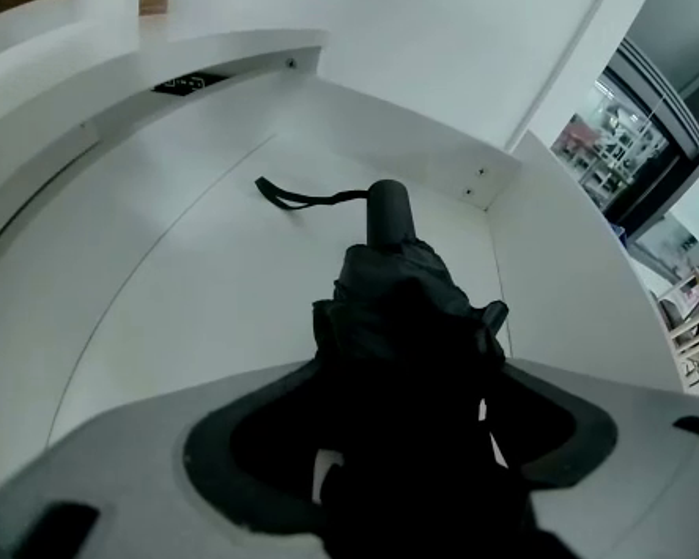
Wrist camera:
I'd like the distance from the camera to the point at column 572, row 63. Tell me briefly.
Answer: Around 237 mm.
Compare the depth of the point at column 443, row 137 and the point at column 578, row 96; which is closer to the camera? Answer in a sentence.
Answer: I'd say the point at column 443, row 137.
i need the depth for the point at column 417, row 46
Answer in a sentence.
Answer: Its depth is about 356 mm.
